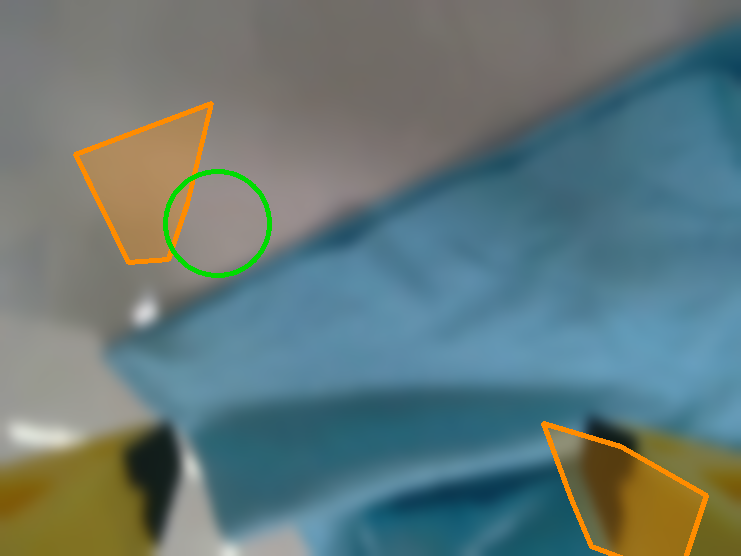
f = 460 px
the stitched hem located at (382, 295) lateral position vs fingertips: right 0.1 cm
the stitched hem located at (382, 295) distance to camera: 10.8 cm
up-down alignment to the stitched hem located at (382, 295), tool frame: up 2.1 cm
